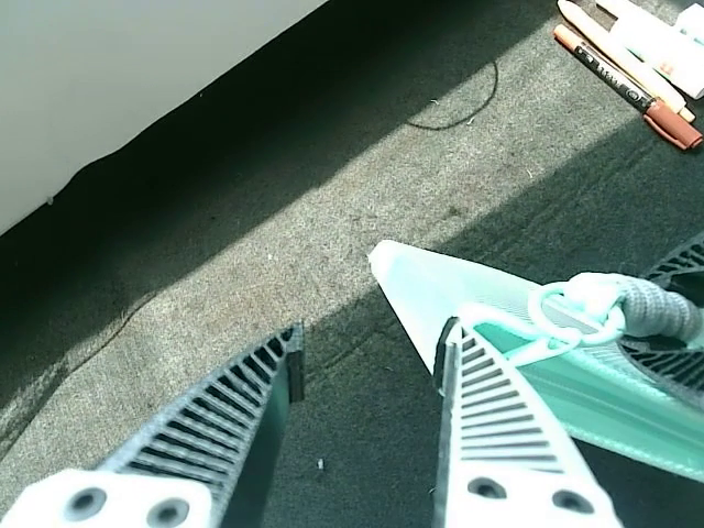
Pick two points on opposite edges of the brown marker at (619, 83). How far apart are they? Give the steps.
Actual span ≈ 15.3 cm
Edge pixels: (554, 29), (695, 146)
Span in the image = √((695 − 554)² + (146 − 29)²) = 183 px
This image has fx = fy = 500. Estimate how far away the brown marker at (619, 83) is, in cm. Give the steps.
Distance from the camera = focal length × actual span / span in the image = 500 × 15.3 / 183 = 41.8 cm
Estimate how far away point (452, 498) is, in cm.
7.5
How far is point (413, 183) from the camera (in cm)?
43.0
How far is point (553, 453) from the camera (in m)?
0.087
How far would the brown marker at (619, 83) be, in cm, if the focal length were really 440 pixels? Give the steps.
Distance from the camera = focal length × actual span / span in the image = 440 × 15.3 / 183 = 36.8 cm
